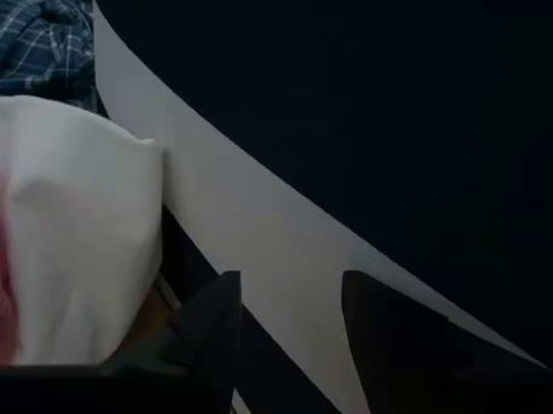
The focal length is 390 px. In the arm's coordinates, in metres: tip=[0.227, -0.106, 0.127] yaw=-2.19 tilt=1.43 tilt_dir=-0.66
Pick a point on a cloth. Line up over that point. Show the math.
Cloth: pixel (75, 174)
Going straight down, the gripper lands at: (290, 286)
Gap right in the image ≈ -0.084 m
Gap up in the image ≈ 0.068 m
Image right, in the arm's axes = (cos(yaw), sin(yaw)) = (cos(-2.19), sin(-2.19)) = (-0.580, -0.814)
Image up, in the arm's axes = (-sin(yaw), cos(yaw)) = (0.814, -0.580)
Move = gap right × image right + gap up × image up = -0.084 × (-0.580, -0.814) + 0.068 × (0.814, -0.580) = (0.104, 0.029) m
New position = tip + move = (0.227, -0.106) + (0.104, 0.029) = (0.331, -0.077) m
Distance to move = √(0.104² + 0.029²) = 0.108 m
Lined up before moving (within 0.02 m)? 0.108 ≥ 0.02, so no
